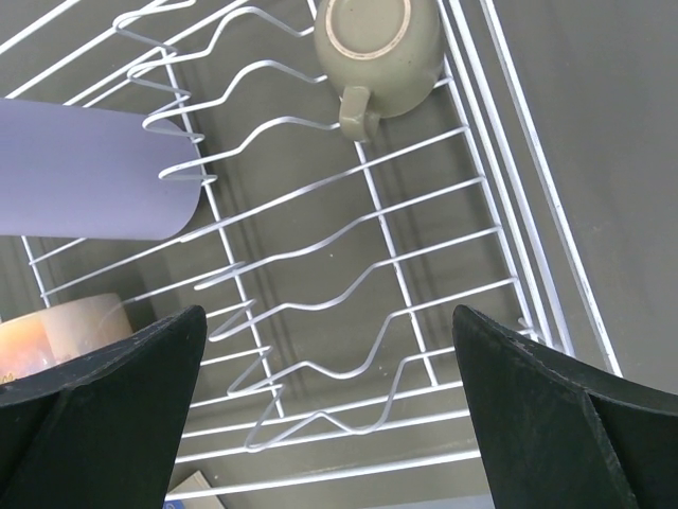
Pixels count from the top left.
Compared with the spot now at the image centre, does the cup at pixel [40, 339] slip out of the picture later or earlier when the camera turns left? later
Would shifting the cup at pixel [40, 339] to the right, in the camera's view, reduce its clearance from the beige-olive handled mug at pixel [377, 47]? yes
Looking from the bottom of the picture upward, is the cup at pixel [40, 339] seen later than the beige-olive handled mug at pixel [377, 47]? no
With a dark bar growing down from the image's top, would the cup at pixel [40, 339] stay uncovered longer than the beige-olive handled mug at pixel [377, 47]? yes
